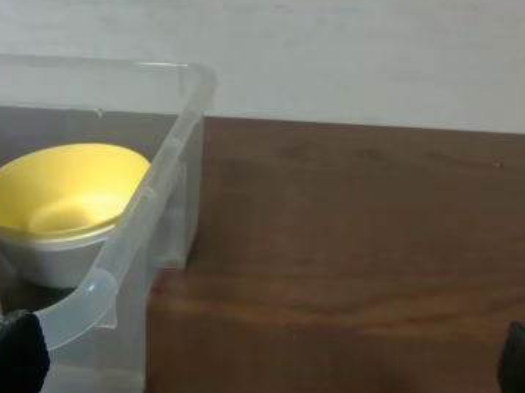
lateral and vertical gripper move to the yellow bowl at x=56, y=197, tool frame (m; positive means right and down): [-0.165, 0.093]
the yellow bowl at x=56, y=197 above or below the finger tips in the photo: above
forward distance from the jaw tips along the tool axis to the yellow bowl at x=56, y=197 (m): 0.259
